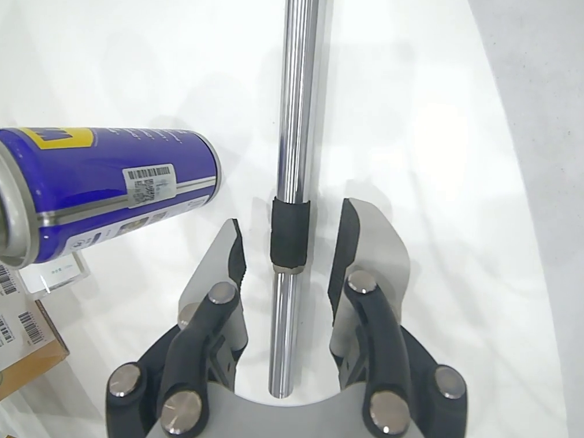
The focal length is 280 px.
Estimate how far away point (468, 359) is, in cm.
13.6
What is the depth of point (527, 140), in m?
0.104
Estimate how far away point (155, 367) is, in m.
0.072
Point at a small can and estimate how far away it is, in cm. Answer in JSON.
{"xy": [54, 193], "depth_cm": 8.0}
